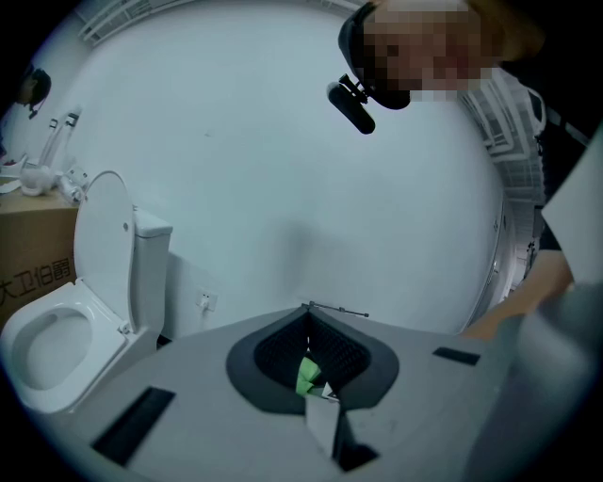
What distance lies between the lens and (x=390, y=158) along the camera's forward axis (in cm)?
52.8

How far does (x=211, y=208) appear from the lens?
449mm

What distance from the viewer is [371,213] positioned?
54.4 cm

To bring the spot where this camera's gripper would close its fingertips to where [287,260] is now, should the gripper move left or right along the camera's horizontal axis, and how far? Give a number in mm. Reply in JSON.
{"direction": "left", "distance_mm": 67}

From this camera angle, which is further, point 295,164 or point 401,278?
point 401,278

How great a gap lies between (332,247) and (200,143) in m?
0.65

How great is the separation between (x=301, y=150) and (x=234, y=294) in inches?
23.74

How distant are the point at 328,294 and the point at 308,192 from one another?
0.41 m

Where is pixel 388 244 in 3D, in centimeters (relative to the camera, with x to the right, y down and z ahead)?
(37.7, 2.3, 57.7)

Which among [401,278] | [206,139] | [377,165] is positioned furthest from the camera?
[401,278]

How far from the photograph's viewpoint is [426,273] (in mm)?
652

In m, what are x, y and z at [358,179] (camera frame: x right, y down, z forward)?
(0.216, -0.237, 0.517)

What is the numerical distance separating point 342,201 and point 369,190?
0.13 meters

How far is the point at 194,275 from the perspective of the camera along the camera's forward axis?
0.47 metres

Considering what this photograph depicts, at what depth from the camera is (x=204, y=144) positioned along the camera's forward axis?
0.41 metres

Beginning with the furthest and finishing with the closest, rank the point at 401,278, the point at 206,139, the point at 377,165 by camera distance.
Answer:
the point at 401,278
the point at 377,165
the point at 206,139

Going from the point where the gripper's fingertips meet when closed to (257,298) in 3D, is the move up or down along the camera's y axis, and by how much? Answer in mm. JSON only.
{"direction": "down", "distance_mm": 183}

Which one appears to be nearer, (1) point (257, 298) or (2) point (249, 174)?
(2) point (249, 174)

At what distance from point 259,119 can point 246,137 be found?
0.09m

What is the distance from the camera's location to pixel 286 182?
18.81 inches

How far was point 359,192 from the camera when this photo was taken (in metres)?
0.52

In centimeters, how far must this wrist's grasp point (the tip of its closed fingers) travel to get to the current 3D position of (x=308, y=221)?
41.6

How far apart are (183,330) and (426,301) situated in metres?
1.36

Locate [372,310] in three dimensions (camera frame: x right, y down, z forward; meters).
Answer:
(0.337, 0.350, 0.614)

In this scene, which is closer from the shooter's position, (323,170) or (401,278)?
(323,170)

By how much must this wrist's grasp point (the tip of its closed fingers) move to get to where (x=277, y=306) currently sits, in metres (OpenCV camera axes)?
(-0.114, 0.220, 0.428)

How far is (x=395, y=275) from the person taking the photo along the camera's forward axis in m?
0.61
